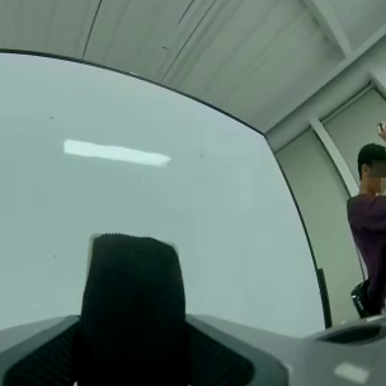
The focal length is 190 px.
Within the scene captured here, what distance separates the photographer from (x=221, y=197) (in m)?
0.395

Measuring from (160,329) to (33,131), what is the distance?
0.297 meters

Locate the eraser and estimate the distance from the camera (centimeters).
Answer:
(135, 334), 6.6 centimeters

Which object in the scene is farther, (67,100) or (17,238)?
(67,100)

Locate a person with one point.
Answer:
[381, 233]

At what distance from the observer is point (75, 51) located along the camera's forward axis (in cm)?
104.5

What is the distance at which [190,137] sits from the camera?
43.3 centimetres

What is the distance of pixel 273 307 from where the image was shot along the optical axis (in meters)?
0.347

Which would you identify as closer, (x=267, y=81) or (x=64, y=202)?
(x=64, y=202)

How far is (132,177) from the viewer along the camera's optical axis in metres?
0.282

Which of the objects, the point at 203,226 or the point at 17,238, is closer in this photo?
the point at 17,238

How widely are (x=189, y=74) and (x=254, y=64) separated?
0.547 m

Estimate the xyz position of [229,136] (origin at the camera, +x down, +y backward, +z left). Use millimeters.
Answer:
(-156, -550, -102)

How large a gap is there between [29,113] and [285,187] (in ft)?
2.227

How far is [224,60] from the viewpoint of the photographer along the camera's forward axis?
1.458 m

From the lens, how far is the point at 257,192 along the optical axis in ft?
1.626

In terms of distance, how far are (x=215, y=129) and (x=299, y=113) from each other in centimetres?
183.8

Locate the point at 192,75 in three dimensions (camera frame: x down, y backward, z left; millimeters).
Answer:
(-948, -1505, -36)

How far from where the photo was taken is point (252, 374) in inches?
1.63
